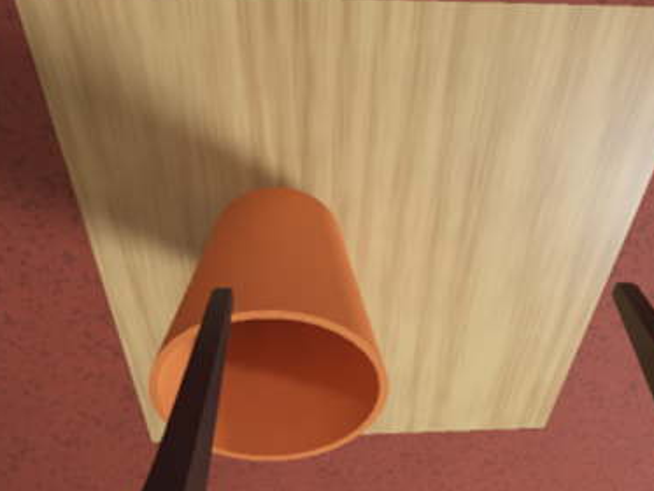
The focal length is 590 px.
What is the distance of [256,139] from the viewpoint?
0.238 m

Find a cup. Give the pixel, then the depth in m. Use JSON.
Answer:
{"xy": [279, 360], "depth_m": 0.254}

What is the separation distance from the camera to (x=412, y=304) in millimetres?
298

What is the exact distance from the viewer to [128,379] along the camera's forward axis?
326 millimetres

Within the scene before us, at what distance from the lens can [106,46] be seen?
215 millimetres

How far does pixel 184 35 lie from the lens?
21.3 cm

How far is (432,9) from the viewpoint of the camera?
209 mm

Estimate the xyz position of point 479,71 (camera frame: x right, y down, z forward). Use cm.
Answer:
(5.8, -6.6, 22.3)

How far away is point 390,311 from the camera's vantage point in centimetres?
30.0

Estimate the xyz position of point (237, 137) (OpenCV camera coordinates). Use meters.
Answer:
(-0.035, -0.043, 0.238)

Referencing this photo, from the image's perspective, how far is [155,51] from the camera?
216 millimetres
